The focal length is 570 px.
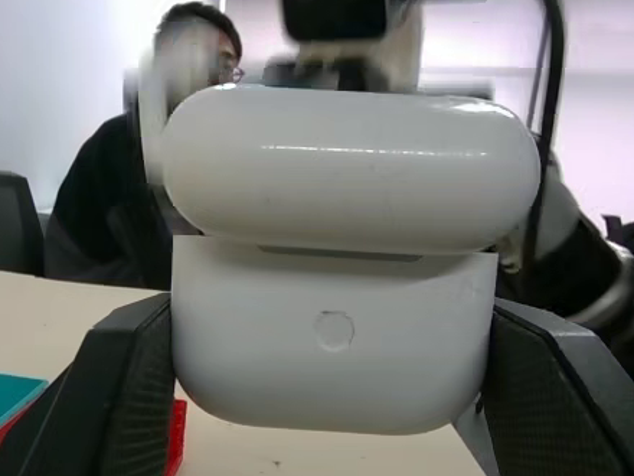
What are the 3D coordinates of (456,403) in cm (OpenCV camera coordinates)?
(2.1, 2.5, 8.6)

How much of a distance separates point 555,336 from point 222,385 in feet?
0.157

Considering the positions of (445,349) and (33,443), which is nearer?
(33,443)

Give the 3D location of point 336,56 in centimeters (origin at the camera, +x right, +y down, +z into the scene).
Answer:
(0.7, -6.6, 21.3)

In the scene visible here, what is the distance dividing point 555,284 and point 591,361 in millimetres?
257

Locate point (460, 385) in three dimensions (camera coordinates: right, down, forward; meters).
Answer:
(0.021, 0.022, 0.085)

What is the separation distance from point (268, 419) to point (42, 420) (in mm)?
36

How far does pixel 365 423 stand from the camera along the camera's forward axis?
0.086m

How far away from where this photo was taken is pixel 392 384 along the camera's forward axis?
8.4 cm

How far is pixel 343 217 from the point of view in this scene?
0.252 ft

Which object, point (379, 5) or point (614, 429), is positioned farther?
point (379, 5)

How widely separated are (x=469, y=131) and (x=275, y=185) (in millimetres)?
27

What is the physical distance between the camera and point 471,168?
76 millimetres

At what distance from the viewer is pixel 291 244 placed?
0.082 meters

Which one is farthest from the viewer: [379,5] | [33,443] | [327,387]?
[379,5]

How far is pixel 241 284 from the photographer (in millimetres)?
85

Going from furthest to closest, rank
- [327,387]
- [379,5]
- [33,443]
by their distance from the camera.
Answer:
[379,5]
[327,387]
[33,443]

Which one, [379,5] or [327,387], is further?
[379,5]

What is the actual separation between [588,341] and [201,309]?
0.055 meters

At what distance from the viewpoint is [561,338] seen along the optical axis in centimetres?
7.6

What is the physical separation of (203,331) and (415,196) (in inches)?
1.46

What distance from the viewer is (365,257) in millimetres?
86

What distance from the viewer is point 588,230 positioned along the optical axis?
0.312 meters
